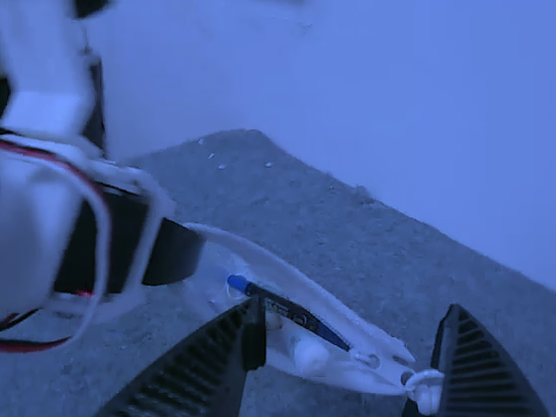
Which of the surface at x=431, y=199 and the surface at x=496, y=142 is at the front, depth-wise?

The surface at x=496, y=142, by the look of it.

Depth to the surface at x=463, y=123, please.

46.8 centimeters.

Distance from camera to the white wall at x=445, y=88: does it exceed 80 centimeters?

no

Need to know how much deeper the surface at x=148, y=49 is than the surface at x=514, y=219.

Roughly 48.0 centimeters.

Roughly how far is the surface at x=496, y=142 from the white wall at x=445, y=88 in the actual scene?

approx 7.8 centimeters

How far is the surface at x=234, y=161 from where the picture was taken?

I'd say 60.4 centimeters.

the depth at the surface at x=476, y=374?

9.1 centimeters, roughly.

